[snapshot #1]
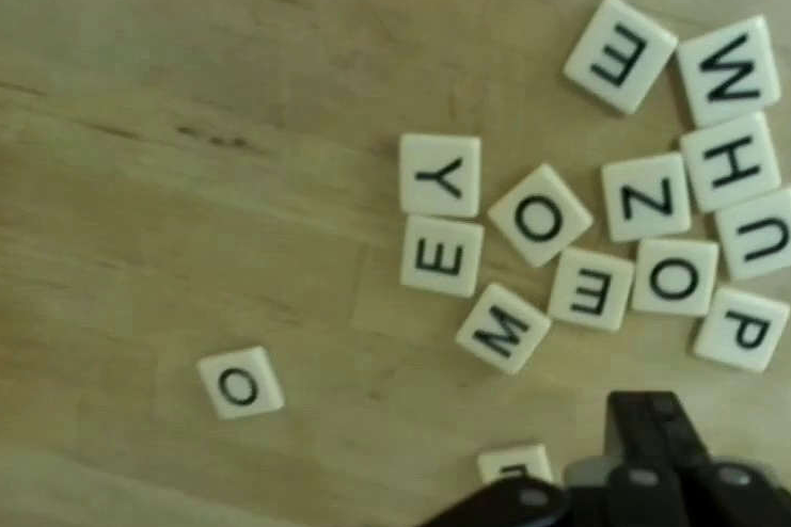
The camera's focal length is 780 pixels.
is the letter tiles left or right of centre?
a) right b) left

a

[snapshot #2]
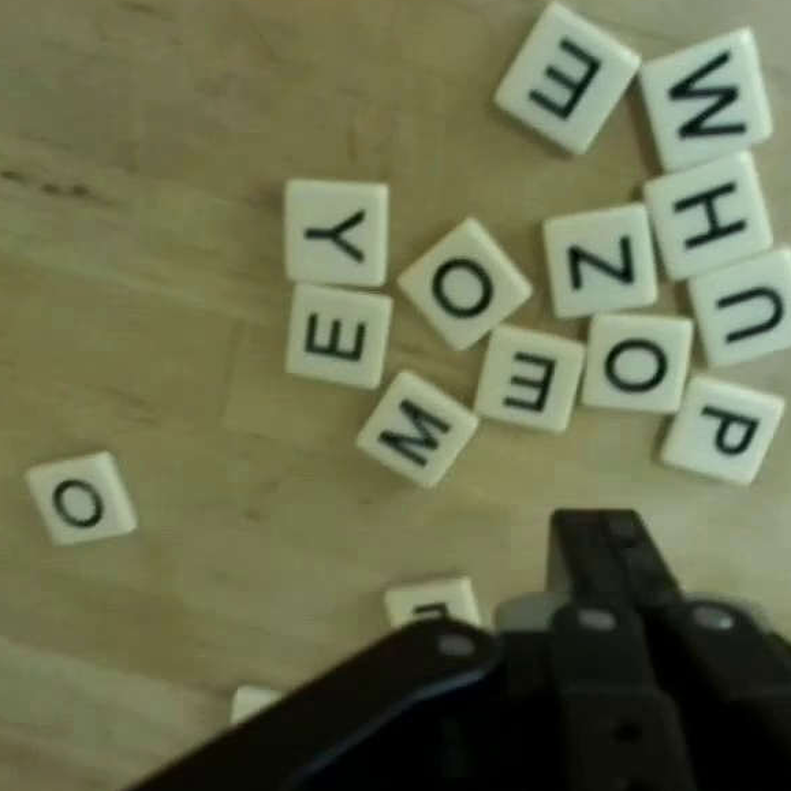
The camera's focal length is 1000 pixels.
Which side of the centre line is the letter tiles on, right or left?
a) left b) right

b

